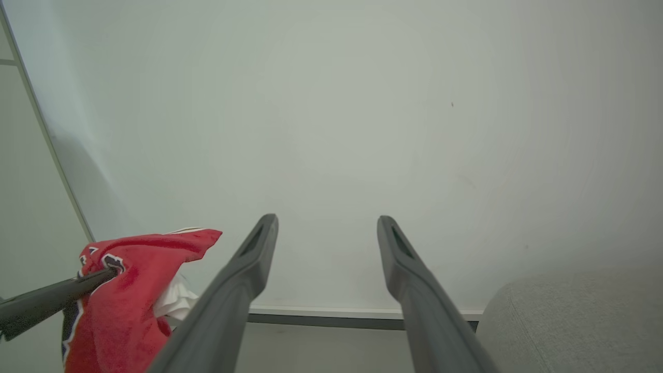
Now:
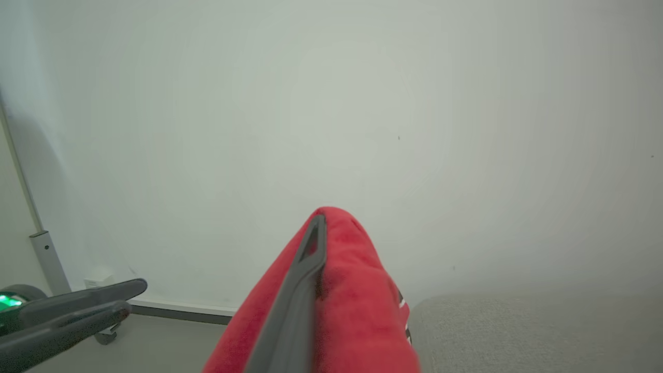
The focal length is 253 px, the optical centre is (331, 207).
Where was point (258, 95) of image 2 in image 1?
[277, 79]
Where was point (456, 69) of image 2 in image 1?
[497, 19]
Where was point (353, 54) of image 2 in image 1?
[378, 18]
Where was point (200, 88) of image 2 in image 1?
[217, 80]
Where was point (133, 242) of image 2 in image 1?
hidden
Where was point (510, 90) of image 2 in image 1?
[562, 36]
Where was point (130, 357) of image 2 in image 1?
hidden
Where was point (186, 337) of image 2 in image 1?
hidden
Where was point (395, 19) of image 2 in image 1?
out of view
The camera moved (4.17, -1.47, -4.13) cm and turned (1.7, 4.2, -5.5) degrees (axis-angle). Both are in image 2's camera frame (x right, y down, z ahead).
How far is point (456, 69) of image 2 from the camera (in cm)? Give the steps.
Match in image 1: (497, 19)
Lens distortion: too large to triangulate
Estimated depth ≈ 51.3 cm
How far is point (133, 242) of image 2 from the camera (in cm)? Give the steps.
Match in image 1: hidden, so can't triangulate
Estimated depth ≈ 84.7 cm
